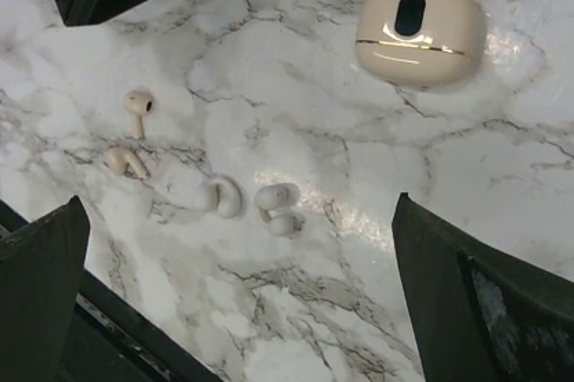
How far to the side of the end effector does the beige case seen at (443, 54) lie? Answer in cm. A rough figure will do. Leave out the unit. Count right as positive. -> 9
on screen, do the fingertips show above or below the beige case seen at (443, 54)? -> below
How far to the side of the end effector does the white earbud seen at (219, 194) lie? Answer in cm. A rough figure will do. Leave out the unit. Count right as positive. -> -2
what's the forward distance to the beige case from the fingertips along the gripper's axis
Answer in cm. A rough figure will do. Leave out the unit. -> 10
